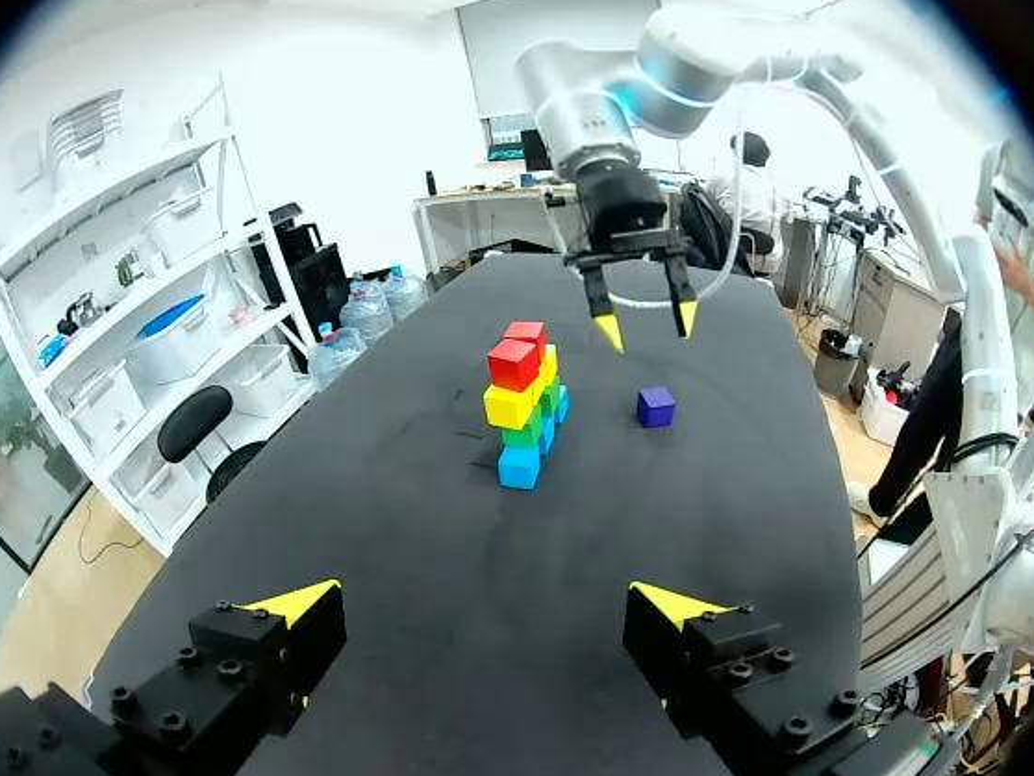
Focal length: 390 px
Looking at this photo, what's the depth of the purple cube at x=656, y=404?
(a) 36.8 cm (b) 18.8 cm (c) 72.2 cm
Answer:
a
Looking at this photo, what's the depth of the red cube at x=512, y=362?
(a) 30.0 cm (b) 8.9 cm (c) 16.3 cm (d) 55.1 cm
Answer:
a
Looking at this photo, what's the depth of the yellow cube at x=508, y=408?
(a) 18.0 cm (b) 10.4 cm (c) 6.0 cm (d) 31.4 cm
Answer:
d
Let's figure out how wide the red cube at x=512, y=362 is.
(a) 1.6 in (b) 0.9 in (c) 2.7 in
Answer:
a
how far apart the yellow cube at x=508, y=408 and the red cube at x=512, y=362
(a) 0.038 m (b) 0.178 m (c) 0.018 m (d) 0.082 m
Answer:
a
